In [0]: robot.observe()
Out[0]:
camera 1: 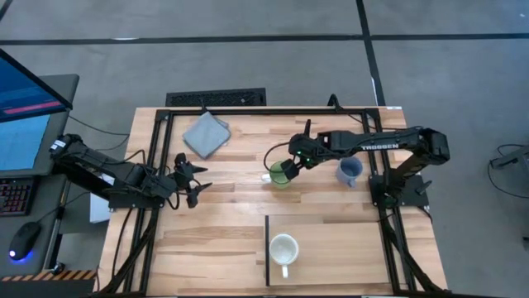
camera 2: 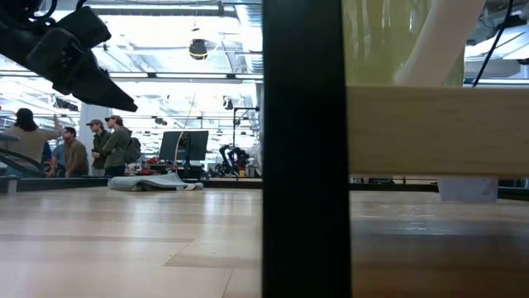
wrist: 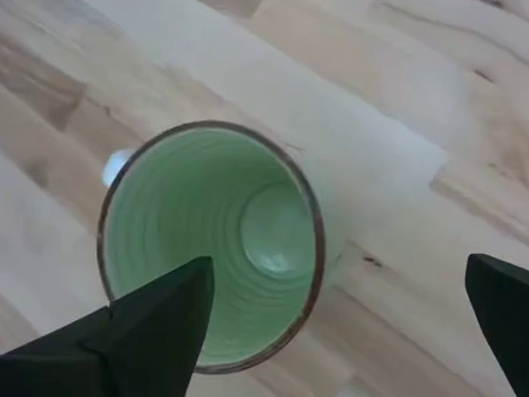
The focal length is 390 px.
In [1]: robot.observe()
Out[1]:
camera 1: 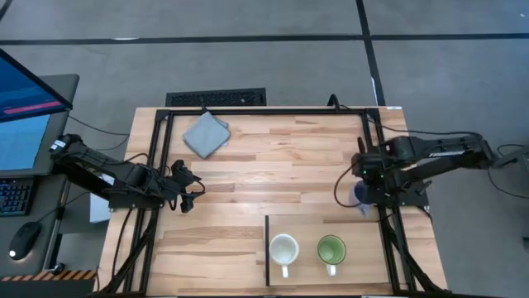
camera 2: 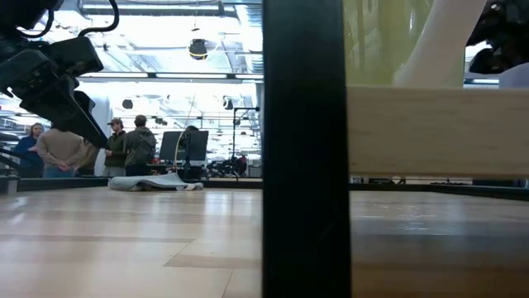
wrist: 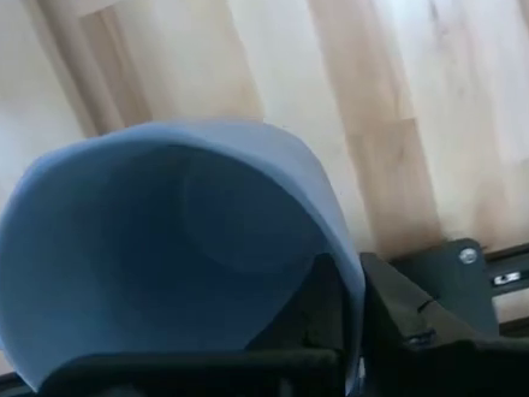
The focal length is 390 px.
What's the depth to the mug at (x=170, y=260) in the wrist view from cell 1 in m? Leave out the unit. 0.156
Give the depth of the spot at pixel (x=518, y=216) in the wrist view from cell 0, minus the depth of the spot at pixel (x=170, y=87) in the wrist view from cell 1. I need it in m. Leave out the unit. -0.052
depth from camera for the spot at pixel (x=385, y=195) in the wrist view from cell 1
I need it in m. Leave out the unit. 0.242
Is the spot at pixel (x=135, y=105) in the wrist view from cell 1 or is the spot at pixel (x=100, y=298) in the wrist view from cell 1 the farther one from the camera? spot at pixel (x=135, y=105) in the wrist view from cell 1
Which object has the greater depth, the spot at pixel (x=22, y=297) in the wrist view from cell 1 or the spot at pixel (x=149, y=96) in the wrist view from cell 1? spot at pixel (x=149, y=96) in the wrist view from cell 1
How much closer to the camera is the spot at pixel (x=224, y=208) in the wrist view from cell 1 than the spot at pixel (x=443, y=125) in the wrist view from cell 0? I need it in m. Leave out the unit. 0.044
